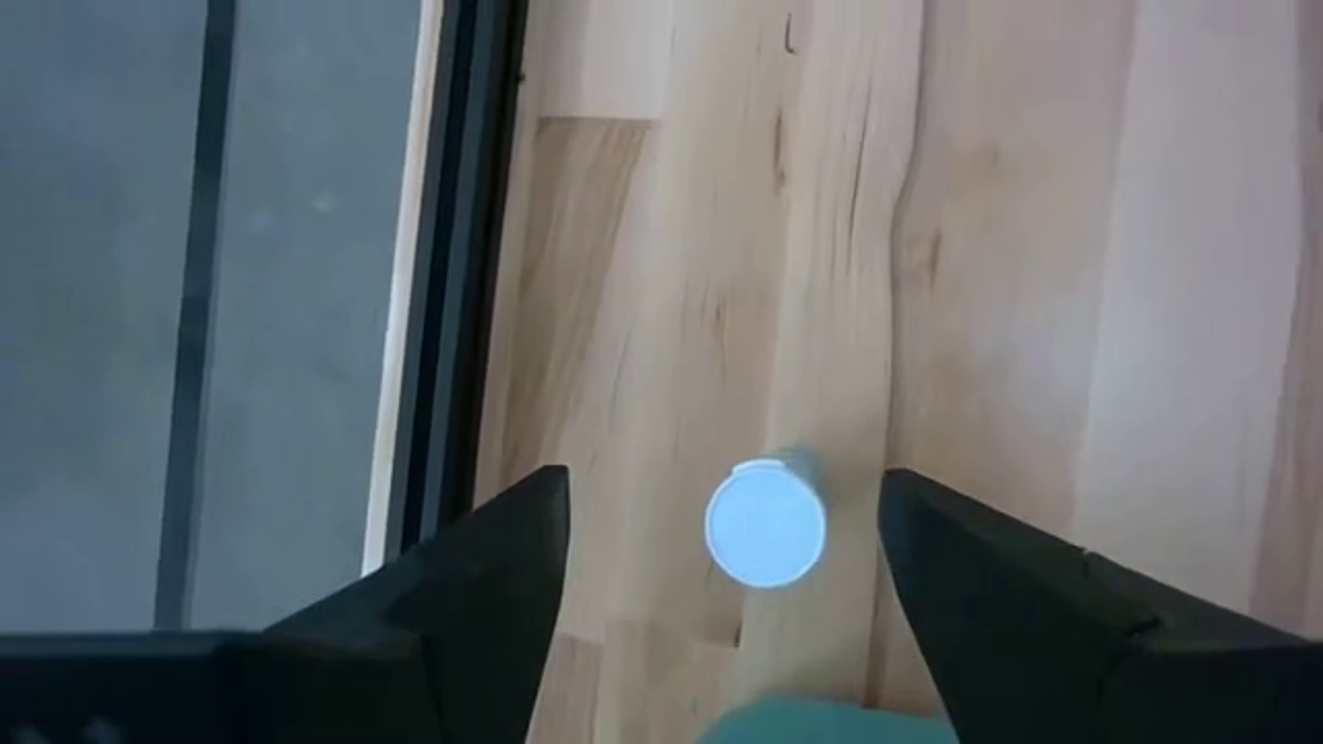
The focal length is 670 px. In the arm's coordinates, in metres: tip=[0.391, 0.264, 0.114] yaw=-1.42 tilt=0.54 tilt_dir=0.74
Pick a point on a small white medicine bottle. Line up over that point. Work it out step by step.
Small white medicine bottle: pixel (765, 525)
Going straight down, the gripper lands at: (766, 483)
Error right in the picture ≈ 0.000 m
Error up in the picture ≈ -0.009 m
Picture right, in the arm's axes = (cos(yaw), sin(yaw)) = (cos(-1.42), sin(-1.42)) = (0.150, -0.989)
Picture up, in the arm's axes = (-sin(yaw), cos(yaw)) = (0.989, 0.150)
Move = error right × picture right + error up × picture up = 0.000 × (0.150, -0.989) + (-0.009) × (0.989, 0.150) = (-0.009, -0.001) m
New position = tip + move = (0.391, 0.264) + (-0.009, -0.001) = (0.382, 0.263) m
Length of the move = √((-0.009)² + (-0.001)²) = 0.009 m
Lined up before moving (within 0.02 m)? 0.009 < 0.02, so yes
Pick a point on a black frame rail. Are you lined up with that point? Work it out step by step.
Black frame rail: pixel (466, 246)
Going straight down, the gripper lands at: (766, 483)
Error right in the picture ≈ -0.097 m
Error up in the picture ≈ 0.068 m
Picture right, in the arm's axes = (cos(yaw), sin(yaw)) = (cos(-1.42), sin(-1.42)) = (0.150, -0.989)
Picture up, in the arm's axes = (-sin(yaw), cos(yaw)) = (0.989, 0.150)
Move = error right × picture right + error up × picture up = -0.097 × (0.150, -0.989) + 0.068 × (0.989, 0.150) = (0.053, 0.106) m
New position = tip + move = (0.391, 0.264) + (0.053, 0.106) = (0.444, 0.370) m
Length of the move = √(0.053² + 0.106²) = 0.119 m
Lined up (within 0.02 m)? 0.119 ≥ 0.02, so no
